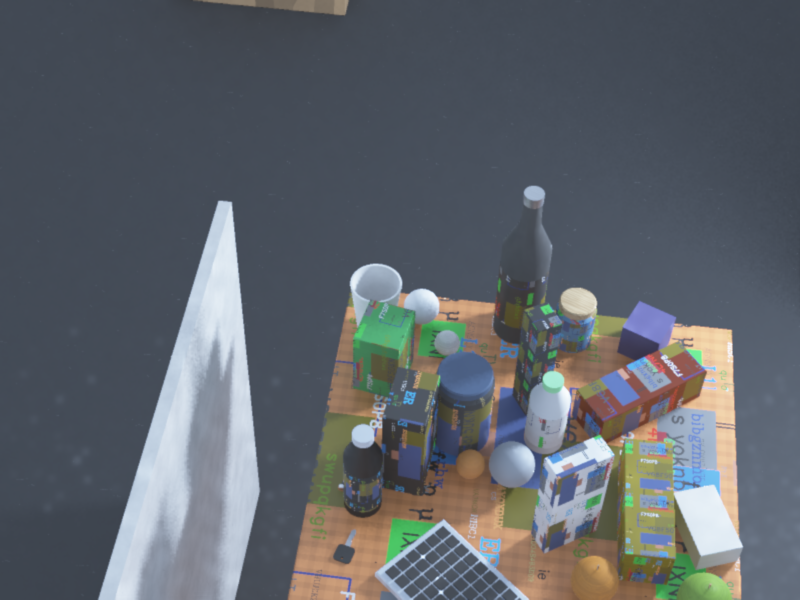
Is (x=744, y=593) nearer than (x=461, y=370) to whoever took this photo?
No

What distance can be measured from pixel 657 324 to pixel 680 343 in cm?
5.0

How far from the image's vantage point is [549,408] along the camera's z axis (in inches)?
78.68

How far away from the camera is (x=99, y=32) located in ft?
12.315

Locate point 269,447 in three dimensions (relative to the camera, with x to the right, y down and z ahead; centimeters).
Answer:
(-27.1, 30.6, 288.3)

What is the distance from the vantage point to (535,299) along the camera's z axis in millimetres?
2138

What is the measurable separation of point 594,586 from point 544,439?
0.842 feet

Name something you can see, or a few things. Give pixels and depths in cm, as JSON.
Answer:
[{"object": "box", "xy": [382, 346], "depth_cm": 204.8}, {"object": "jar", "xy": [576, 319], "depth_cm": 213.8}]

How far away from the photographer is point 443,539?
1.960 meters

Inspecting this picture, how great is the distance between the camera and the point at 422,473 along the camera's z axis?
6.489 ft

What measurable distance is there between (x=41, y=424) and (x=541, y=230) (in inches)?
52.44

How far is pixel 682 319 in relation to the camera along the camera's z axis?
3.136 meters

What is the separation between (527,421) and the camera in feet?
6.743

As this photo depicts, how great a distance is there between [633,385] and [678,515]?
21.0 cm

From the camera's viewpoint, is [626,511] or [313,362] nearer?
[626,511]

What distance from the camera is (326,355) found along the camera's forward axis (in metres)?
3.045

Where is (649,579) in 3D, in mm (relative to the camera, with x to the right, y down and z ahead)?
(347, 389, 1931)

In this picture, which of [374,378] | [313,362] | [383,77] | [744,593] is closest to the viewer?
[374,378]
